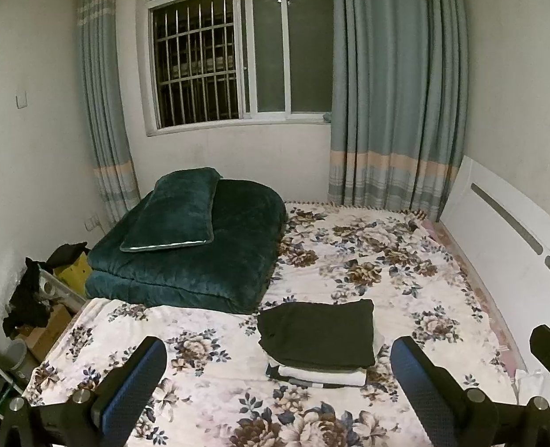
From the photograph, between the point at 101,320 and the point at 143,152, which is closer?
the point at 101,320

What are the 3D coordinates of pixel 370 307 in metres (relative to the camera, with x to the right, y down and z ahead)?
(0.344, 0.294, 0.896)

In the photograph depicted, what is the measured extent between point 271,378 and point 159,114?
241.2 cm

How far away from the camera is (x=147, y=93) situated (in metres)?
2.130

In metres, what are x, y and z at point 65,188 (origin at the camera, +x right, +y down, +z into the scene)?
(-1.903, -0.387, 1.923)

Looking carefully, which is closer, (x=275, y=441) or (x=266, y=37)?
(x=275, y=441)

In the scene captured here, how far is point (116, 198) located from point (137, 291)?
1.597 m

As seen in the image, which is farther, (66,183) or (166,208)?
(66,183)

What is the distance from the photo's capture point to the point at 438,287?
1.179 meters

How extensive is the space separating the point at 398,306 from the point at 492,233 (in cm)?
82.3

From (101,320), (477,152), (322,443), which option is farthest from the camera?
(477,152)

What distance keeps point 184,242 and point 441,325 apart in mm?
1223

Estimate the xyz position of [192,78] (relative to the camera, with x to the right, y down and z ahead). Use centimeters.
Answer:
(-76.0, -136.5, 218.7)

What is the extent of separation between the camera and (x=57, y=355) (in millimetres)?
854

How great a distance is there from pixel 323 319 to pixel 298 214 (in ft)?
3.458

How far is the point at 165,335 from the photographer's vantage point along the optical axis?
1.004 m

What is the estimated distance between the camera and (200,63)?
2118 mm

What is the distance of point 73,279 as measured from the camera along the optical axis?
5.617 feet

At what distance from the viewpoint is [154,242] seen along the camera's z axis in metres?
1.190

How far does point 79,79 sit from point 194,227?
2.104 metres

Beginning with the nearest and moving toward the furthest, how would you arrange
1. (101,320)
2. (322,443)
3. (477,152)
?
(322,443), (101,320), (477,152)

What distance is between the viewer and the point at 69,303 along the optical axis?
1.619 m

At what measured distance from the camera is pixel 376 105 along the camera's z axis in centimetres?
176.5
